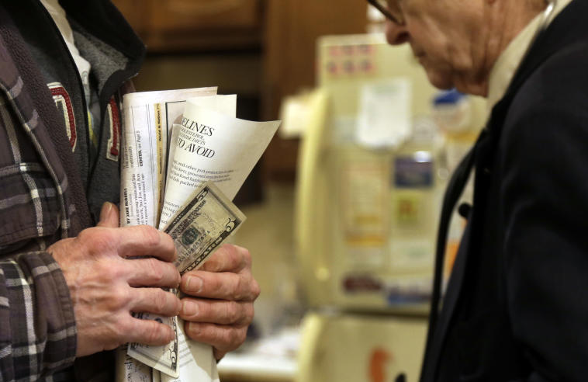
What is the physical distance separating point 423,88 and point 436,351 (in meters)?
1.20

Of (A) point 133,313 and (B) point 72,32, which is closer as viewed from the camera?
(A) point 133,313

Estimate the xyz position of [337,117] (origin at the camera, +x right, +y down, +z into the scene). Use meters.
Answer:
(0.14, -0.23, 2.24)

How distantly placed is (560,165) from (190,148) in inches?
16.7

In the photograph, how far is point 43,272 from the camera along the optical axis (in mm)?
634

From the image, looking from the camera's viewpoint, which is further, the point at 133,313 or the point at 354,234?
the point at 354,234

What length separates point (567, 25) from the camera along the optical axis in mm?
992

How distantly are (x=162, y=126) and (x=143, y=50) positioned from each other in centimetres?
22

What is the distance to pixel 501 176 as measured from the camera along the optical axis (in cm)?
93

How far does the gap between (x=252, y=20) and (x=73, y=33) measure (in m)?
1.90

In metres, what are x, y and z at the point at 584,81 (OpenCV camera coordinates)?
(0.35, -0.13, 0.85)

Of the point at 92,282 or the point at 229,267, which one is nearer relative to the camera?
the point at 92,282

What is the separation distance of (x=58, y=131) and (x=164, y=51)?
2.30m

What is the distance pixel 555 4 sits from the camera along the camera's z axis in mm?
1045

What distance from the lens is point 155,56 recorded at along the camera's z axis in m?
3.08

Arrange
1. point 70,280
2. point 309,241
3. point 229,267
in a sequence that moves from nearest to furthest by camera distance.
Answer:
point 70,280 → point 229,267 → point 309,241

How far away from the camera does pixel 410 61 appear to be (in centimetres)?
216

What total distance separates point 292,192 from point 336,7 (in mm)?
880

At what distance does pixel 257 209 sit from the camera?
3.10 m

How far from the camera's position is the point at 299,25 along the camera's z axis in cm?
260

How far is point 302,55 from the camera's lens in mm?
2602

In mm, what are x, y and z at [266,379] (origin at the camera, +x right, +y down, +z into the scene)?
(-93, 638, 2386)

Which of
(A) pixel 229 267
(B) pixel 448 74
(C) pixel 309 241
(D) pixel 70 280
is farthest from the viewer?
(C) pixel 309 241
